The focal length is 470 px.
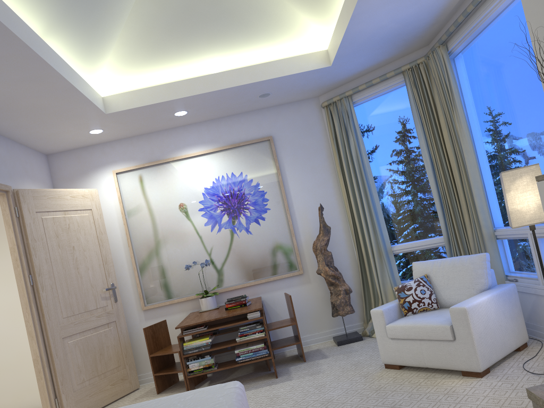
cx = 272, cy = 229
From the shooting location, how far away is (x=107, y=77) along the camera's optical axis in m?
4.03

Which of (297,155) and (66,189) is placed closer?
(66,189)

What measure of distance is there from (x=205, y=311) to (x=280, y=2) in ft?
9.30

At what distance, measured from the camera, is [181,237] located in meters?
4.83

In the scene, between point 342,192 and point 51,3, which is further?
point 342,192

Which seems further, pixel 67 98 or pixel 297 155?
pixel 297 155

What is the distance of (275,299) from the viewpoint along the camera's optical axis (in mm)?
4844

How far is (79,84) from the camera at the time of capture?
3.47 meters

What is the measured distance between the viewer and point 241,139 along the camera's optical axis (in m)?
4.90

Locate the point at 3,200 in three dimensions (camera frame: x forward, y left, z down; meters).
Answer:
(3.88, 2.21, -0.24)

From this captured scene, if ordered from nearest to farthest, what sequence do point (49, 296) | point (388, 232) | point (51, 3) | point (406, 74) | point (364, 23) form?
point (51, 3)
point (364, 23)
point (49, 296)
point (406, 74)
point (388, 232)

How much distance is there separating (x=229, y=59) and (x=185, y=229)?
5.67ft

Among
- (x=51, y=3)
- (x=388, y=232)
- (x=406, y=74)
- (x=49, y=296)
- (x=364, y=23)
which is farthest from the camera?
(x=388, y=232)

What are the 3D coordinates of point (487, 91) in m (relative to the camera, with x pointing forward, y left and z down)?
(3.53, -1.62, -1.03)

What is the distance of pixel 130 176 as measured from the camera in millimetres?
4839

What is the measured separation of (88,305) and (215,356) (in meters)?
1.35

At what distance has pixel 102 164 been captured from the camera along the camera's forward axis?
15.9 ft

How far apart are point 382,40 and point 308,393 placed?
2.80m

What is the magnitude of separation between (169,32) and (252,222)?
1959 mm

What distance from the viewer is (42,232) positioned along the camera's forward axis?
406 cm

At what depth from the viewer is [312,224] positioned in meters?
4.88

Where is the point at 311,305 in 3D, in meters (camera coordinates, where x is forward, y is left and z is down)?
(4.85, -0.41, 0.78)

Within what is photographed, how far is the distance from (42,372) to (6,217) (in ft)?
4.28
